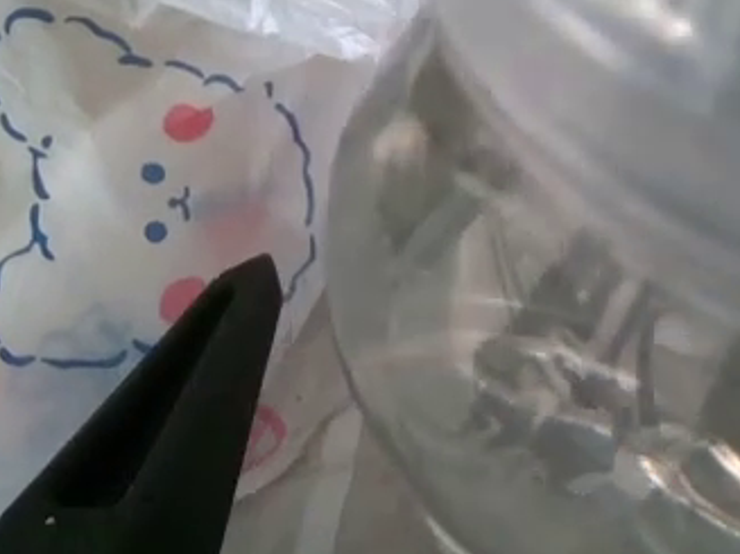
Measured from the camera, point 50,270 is eight inches away.
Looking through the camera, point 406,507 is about seven inches away.
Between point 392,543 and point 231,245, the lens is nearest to point 392,543.
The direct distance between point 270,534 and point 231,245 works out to three inches.
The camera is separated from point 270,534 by seven inches.
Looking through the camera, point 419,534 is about seven inches away.
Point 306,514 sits seven inches from the camera.
